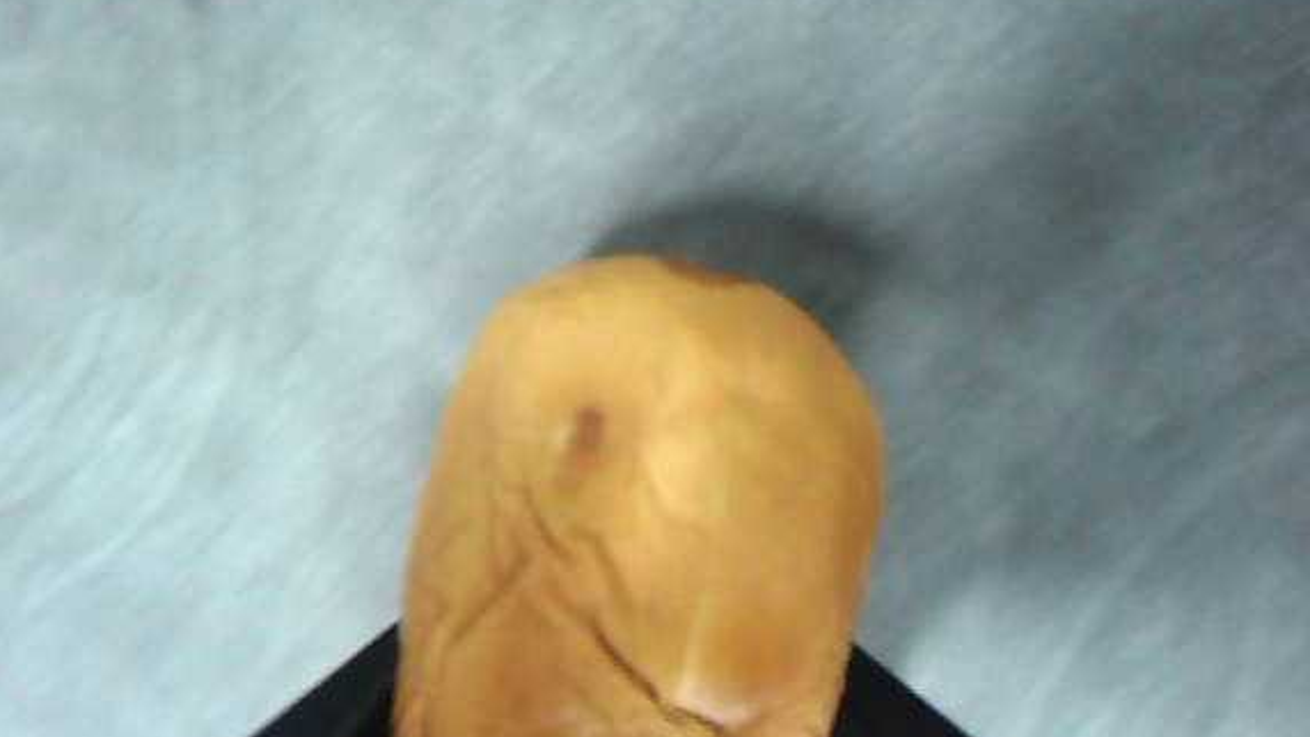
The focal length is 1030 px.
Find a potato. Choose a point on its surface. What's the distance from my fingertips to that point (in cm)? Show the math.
Where the fingertips would meet: pixel (603, 652), depth ≈ 12.3 cm
Potato: pixel (635, 522), depth ≈ 9.1 cm
Ahead = object depth - fingertip depth = 9.1 - 12.3 = -3.2 cm
Right of the fingertips ≈ 0.3 cm
Down from the fingertips ≈ -1.9 cm
Total distance = sqrt(ahead^2 + right^2 + down^2) = sqrt((-3.2)^2 + 0.3^2 + (-1.9)^2) = 3.7 cm
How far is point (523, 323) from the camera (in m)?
0.10
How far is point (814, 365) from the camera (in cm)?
9.8
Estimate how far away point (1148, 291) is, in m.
0.12
